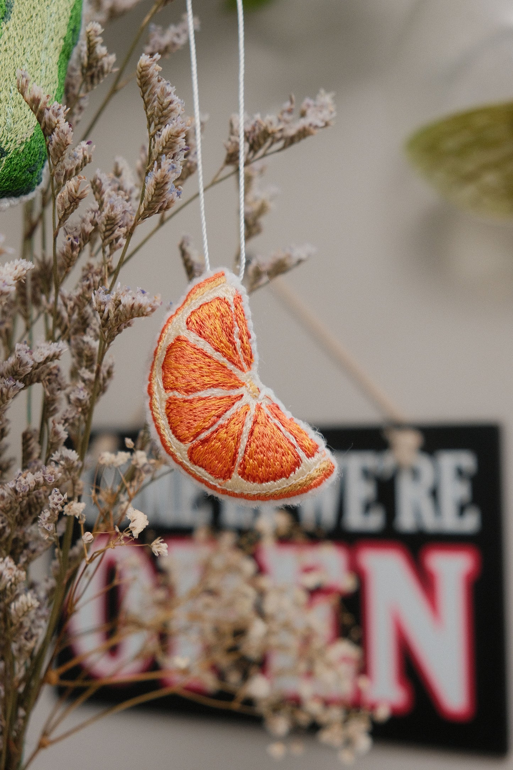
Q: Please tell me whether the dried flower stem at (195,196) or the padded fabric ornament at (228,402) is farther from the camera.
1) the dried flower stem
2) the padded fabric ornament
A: 1
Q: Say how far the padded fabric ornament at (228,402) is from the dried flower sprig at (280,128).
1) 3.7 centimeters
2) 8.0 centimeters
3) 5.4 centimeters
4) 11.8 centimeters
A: 2
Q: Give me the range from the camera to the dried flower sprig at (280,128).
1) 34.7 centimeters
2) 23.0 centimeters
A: 2
